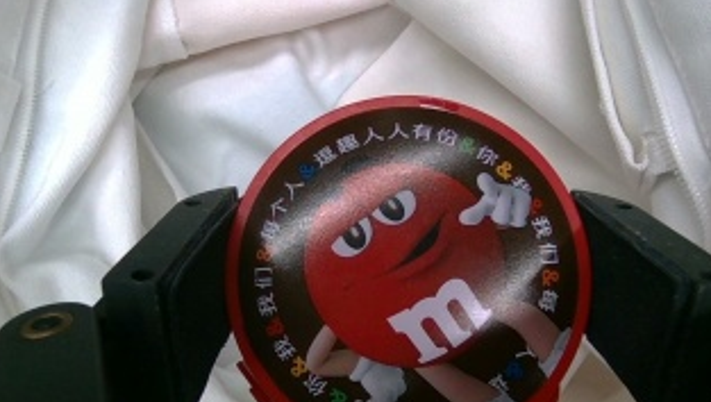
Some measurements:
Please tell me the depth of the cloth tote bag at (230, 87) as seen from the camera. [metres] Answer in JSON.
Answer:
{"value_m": 0.218}
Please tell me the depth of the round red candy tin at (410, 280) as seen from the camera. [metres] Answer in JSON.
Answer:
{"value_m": 0.072}
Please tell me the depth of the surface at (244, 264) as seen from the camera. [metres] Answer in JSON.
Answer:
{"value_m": 0.077}
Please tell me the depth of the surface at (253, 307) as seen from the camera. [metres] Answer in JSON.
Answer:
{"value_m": 0.075}
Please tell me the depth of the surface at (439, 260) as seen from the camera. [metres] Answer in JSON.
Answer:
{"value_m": 0.073}
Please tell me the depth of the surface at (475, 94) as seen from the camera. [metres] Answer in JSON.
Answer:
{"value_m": 0.202}
